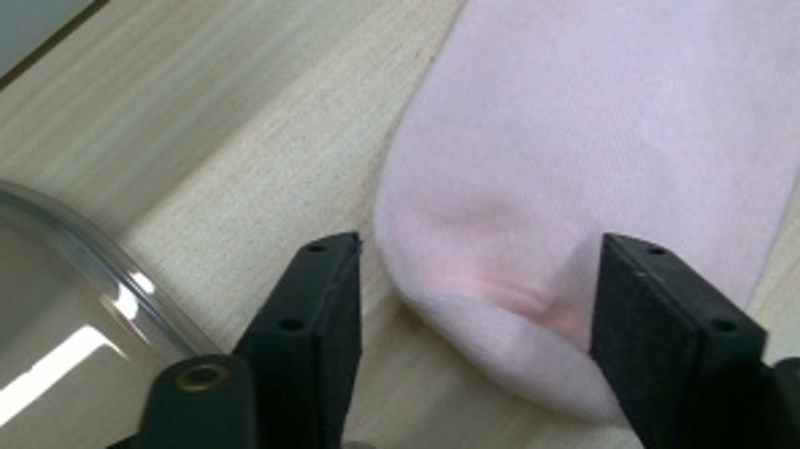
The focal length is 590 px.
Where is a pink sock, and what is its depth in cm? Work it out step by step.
Position in the image: (617, 106)
Edge pixels: (452, 31), (781, 206)
Size in pixels = √((781 − 452)² + (206 − 31)²) = 373 px
True size ≈ 8.2 cm
Distance from the camera = focal length × true size ÷ size in pixels = 590 × 8.2 ÷ 373 = 13.0 cm
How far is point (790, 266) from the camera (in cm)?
12.5
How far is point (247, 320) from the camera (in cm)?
11.6
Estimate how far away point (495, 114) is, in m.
0.13
